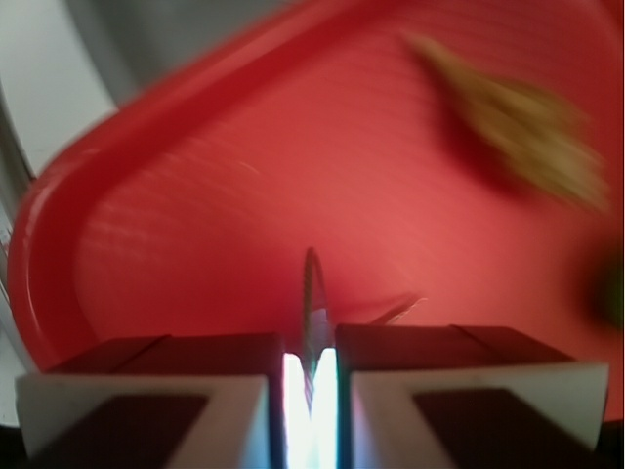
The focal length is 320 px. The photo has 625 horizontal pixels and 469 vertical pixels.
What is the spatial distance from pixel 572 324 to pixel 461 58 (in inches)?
4.86

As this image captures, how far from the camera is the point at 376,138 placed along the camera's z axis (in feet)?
0.43

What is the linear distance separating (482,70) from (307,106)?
77 millimetres

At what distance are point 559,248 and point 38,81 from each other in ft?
0.82

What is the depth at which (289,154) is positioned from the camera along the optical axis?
0.13 meters

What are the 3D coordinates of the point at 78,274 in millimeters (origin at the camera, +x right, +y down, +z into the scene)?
(-91, 15, 130)

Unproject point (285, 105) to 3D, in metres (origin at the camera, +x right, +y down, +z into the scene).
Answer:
(-0.005, -0.054, 0.129)

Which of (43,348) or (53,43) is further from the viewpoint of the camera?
(53,43)

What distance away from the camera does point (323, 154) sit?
0.13 meters

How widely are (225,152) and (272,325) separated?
0.07 m

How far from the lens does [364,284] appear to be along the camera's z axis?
12.9 cm

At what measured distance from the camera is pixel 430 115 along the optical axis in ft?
0.43

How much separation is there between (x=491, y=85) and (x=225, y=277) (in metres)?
0.14

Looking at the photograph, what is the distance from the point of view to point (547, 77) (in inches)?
5.14

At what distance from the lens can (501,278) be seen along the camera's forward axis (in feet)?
0.42

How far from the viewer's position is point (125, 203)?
0.427 feet

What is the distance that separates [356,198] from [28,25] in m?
0.19

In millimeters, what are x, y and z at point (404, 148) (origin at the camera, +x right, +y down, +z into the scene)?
(44, -37, 131)

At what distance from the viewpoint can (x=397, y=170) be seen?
0.13 m
